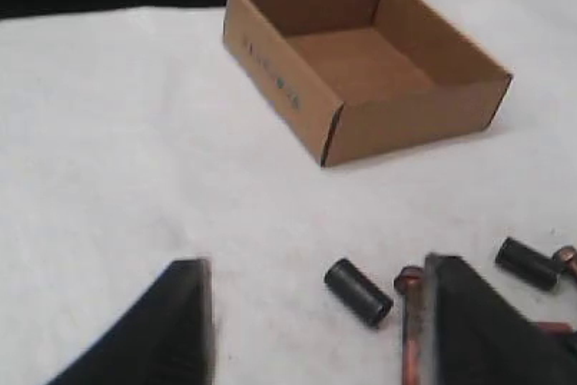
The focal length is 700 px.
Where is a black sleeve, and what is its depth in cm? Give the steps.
Position in the image: (360, 294)
Opposite edges: (329, 268), (384, 316)
Size in pixels = √((384 - 329)² + (316 - 268)²) = 73 px
True size ≈ 3.6 cm
Distance = focal length · true size / size in pixels = 700 · 3.6 / 73 = 34.5 cm
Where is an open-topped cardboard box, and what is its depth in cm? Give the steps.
Position in the image: (410, 116)
Opposite edges: (248, 75), (498, 64)
Size in pixels = √((498 - 248)² + (75 - 64)²) = 250 px
True size ≈ 17.7 cm
Distance = focal length · true size / size in pixels = 700 · 17.7 / 250 = 49.6 cm
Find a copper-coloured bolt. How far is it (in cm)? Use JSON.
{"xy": [410, 322], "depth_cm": 35.4}
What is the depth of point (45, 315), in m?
0.323
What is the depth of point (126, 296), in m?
0.340
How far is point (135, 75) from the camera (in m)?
0.481
